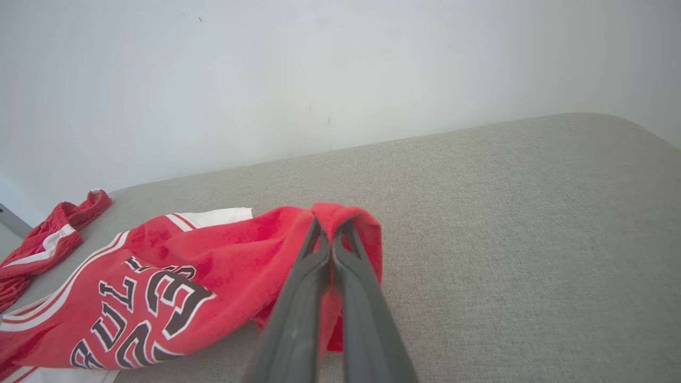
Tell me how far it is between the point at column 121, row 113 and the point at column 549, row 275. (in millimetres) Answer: 882 mm
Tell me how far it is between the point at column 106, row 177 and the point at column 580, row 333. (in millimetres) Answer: 1083 mm
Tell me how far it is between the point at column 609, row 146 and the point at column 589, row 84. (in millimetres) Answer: 264 mm
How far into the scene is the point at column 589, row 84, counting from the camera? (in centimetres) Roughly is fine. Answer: 47 cm
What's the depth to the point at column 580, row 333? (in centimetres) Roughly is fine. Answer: 17 cm
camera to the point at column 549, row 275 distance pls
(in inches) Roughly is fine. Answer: 8 in
